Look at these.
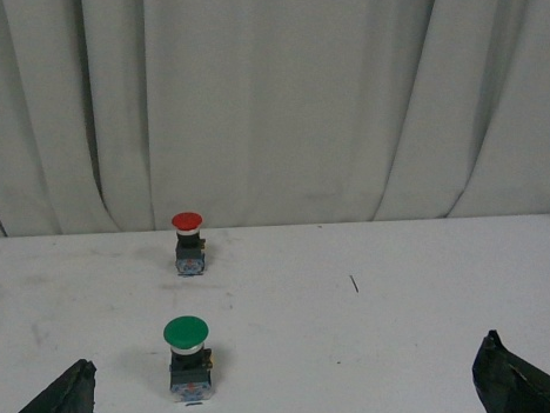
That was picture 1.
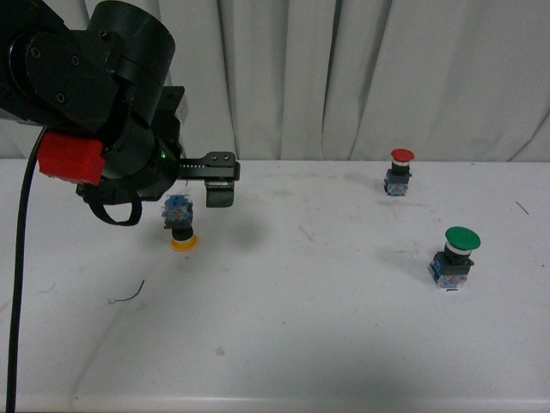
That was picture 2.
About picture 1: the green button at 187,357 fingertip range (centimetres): 30.3
